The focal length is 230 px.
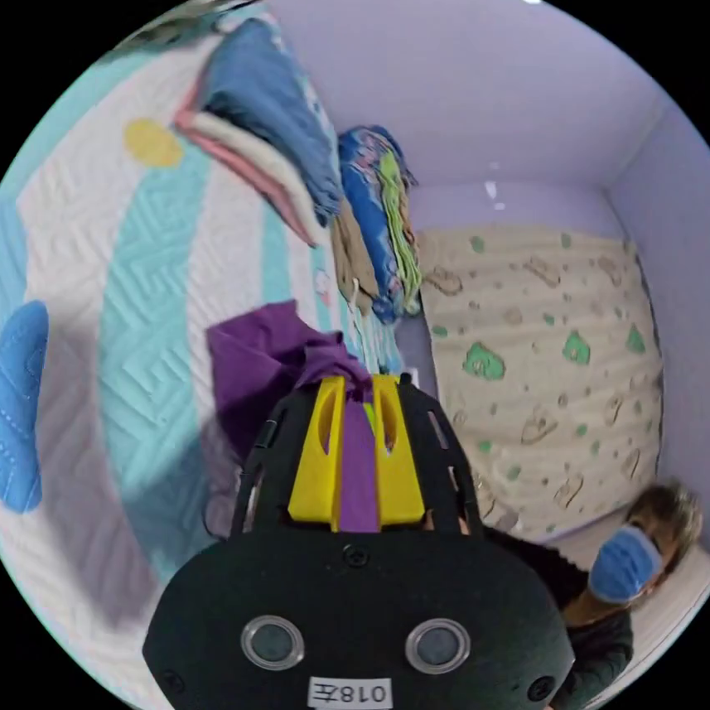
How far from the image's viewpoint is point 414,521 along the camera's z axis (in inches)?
2.19

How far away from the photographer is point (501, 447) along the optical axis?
1077mm

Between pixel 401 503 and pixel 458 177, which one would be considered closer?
pixel 401 503

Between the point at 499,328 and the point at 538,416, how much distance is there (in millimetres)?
549

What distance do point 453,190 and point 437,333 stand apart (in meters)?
0.999

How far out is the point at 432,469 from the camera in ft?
0.230

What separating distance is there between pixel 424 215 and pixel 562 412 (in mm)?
1416

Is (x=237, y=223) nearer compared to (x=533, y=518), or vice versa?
(x=237, y=223)

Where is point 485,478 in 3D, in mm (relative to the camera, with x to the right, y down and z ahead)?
(750, 697, 1087)

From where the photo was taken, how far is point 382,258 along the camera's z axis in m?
0.796

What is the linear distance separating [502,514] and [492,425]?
0.613 meters

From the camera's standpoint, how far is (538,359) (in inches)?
40.64

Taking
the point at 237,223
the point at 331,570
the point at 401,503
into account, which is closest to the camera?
the point at 331,570

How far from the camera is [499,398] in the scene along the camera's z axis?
1.087 meters

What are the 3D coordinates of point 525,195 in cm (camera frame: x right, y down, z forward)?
(113.5, -111.9, 111.4)

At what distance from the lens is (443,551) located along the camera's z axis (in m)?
0.041

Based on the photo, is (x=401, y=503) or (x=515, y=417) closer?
(x=401, y=503)

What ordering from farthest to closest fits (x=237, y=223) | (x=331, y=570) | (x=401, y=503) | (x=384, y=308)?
(x=384, y=308), (x=237, y=223), (x=401, y=503), (x=331, y=570)

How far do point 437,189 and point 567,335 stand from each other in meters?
1.196

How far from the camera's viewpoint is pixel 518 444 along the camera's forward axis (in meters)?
1.048

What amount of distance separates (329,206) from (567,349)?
1.420 meters

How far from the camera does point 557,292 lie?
1012mm

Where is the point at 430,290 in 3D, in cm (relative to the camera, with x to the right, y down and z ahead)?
(40.4, -35.4, 119.8)
